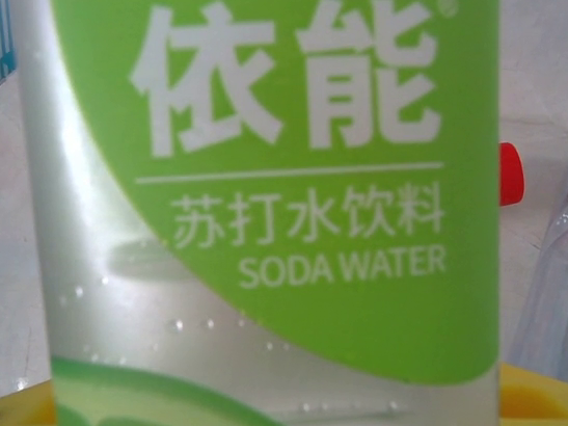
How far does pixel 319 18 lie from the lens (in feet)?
0.164

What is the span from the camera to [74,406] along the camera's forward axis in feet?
0.164

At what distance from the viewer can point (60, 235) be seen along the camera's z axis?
0.052 m

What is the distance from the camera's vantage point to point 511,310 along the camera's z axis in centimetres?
19.5

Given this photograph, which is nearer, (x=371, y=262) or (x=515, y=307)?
(x=371, y=262)

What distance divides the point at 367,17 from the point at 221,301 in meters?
0.040

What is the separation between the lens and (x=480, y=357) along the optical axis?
0.053 m

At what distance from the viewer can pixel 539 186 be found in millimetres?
215

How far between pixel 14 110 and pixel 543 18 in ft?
1.644

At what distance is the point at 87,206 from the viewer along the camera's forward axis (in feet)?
0.167

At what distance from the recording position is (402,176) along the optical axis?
51 millimetres

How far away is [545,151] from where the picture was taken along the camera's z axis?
222mm

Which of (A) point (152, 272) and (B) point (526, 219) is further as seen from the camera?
(B) point (526, 219)

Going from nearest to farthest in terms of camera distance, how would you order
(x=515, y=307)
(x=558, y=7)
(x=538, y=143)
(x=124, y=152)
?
(x=124, y=152) → (x=515, y=307) → (x=538, y=143) → (x=558, y=7)

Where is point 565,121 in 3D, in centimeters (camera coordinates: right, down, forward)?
(15.7, -5.1, 22.5)

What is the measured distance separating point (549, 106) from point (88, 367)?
266mm

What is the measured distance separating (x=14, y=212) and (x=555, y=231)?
41.5cm

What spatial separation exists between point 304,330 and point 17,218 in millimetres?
393

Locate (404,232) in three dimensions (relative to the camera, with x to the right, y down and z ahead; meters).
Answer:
(0.015, 0.002, 0.052)

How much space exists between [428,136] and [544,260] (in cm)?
18.7

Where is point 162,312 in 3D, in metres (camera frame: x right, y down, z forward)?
(-0.015, 0.012, 0.051)

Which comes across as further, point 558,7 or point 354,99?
point 558,7

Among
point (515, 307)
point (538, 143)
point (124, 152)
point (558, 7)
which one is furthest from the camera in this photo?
point (558, 7)
